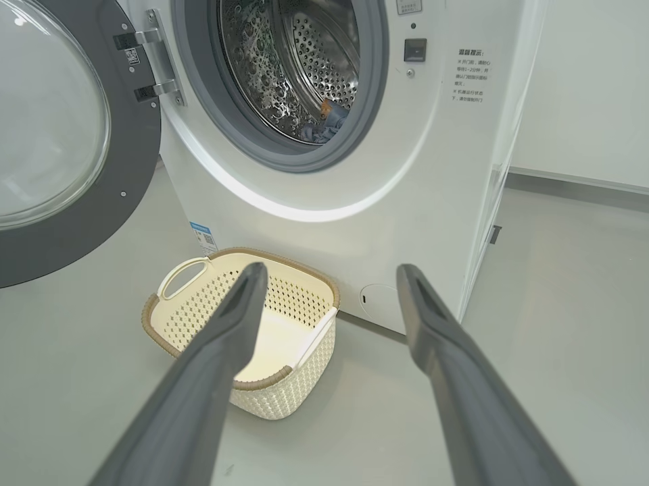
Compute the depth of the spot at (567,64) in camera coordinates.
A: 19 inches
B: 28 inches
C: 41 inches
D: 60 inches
B
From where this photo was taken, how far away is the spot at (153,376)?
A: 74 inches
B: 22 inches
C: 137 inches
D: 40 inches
B
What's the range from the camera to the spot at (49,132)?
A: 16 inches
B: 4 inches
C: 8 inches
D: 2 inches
A
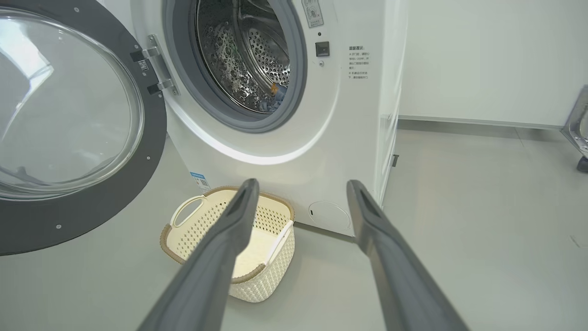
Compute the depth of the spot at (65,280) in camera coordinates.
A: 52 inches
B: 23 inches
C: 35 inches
B
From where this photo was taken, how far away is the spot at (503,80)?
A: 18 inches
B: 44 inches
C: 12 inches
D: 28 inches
D
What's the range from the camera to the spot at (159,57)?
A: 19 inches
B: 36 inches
A
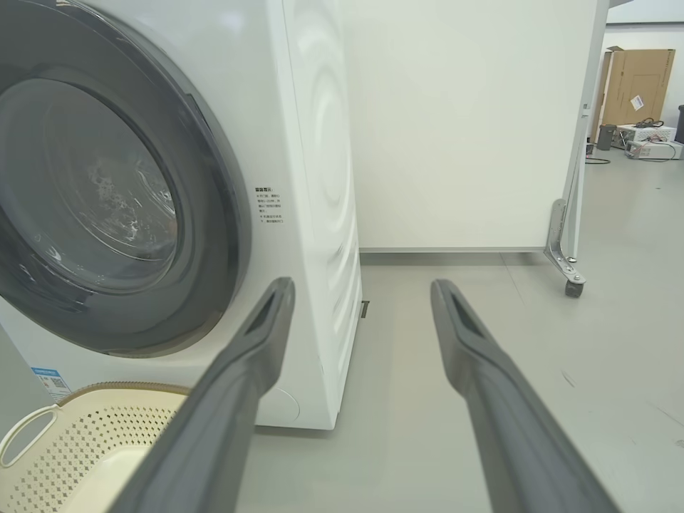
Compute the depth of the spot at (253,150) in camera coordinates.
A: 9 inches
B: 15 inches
B
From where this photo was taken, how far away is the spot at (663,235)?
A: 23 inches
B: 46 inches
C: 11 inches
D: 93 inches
B
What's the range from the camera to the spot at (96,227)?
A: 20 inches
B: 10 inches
A
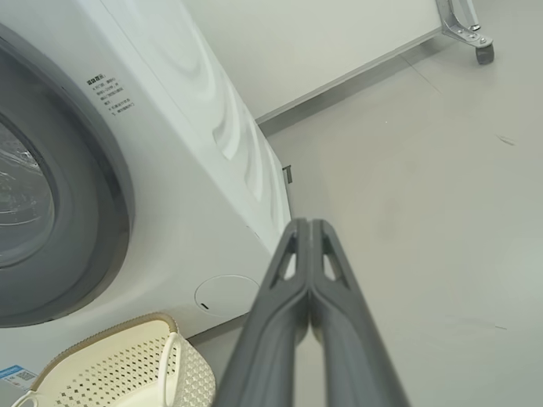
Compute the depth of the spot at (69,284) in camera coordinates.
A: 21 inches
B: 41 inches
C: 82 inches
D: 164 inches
A
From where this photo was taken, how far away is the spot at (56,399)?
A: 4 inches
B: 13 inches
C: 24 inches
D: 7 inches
C
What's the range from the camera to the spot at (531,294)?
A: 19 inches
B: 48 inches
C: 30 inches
A
